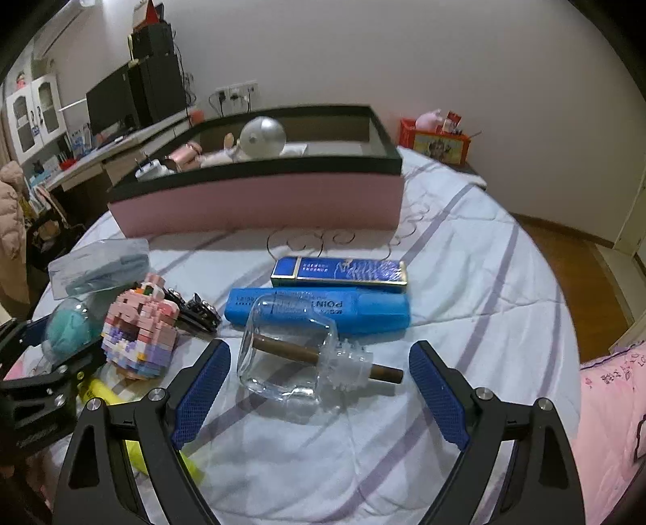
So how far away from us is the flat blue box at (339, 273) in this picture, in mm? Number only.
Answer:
141
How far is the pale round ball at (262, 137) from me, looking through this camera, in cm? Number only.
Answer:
18.8
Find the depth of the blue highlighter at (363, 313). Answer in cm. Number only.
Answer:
12.1
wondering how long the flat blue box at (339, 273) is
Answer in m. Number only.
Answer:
0.078
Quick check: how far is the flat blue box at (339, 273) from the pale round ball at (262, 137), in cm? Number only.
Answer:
14.0
